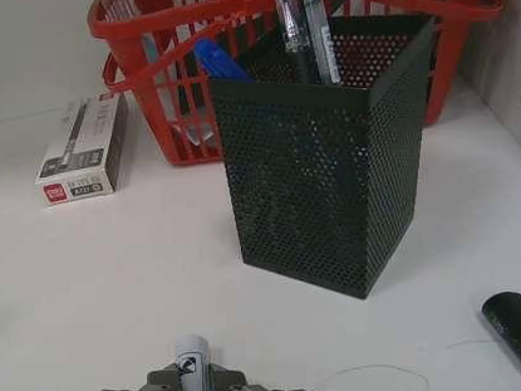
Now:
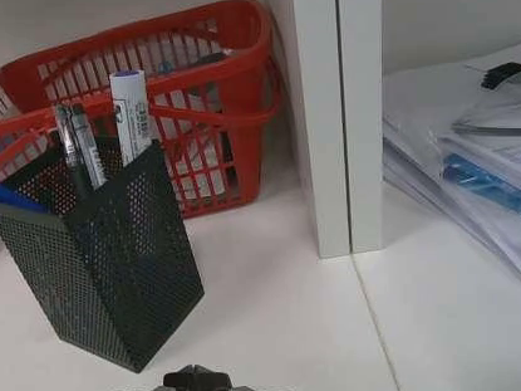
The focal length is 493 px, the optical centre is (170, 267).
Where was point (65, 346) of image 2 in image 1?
[255, 272]
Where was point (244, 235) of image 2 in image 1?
[438, 157]
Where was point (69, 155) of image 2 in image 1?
[291, 38]
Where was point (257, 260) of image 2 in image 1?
[468, 183]
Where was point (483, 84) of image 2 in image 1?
out of view
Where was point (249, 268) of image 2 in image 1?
[459, 191]
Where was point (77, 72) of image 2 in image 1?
out of view
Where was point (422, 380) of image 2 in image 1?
out of view
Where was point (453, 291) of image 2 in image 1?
out of view
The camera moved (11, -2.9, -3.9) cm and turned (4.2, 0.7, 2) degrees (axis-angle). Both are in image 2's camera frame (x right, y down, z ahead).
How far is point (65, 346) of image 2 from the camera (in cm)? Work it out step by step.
Same point in image 1: (255, 272)
Lens distortion: small
Corrected for the turn = (255, 272) rotated by (-4.2, -0.7, -2) degrees = (250, 305)
Parallax in x = 250 - 65 = 185 px
Pixels from centre = 250 - 170 = 80 px
Depth = (focal length × move right - pixels from centre × move ahead) / parallax = (493 × 11 - 80 × (-3.9)) / 185 = (5423 - (-312)) / 185 = 5735 / 185 = 31.0 cm
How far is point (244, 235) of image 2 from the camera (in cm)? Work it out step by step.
Same point in image 1: (438, 157)
Lens distortion: small
Corrected for the turn = (438, 157) rotated by (-4.2, -0.7, -2) degrees = (423, 186)
Parallax in x = 423 - 244 = 179 px
Pixels from centre = 423 - 170 = 253 px
Depth = (focal length × move right - pixels from centre × move ahead) / parallax = (493 × 11 - 253 × (-3.9)) / 179 = (5423 - (-986.7)) / 179 = 6409.7 / 179 = 35.8 cm
